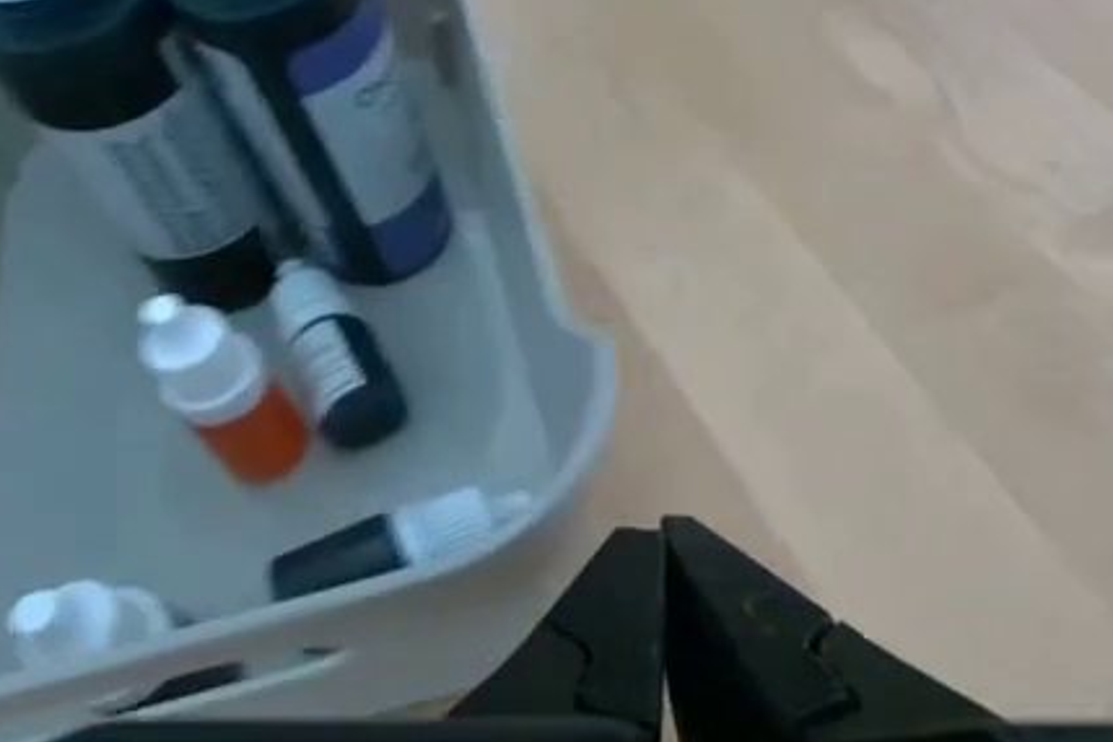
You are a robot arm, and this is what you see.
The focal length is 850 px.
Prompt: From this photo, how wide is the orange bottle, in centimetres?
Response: ~1.9 cm

